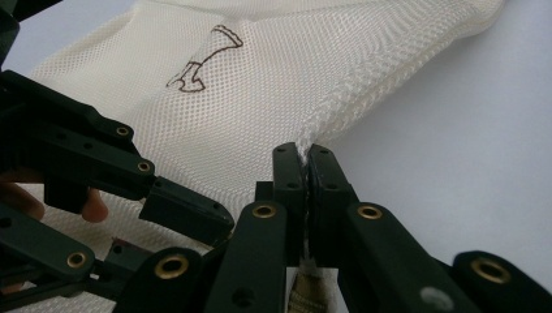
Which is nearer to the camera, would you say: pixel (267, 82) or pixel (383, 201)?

pixel (383, 201)

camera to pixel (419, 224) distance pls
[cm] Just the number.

15.0

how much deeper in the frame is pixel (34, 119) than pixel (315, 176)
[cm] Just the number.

2.9

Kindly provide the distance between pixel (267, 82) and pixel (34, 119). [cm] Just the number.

15.3

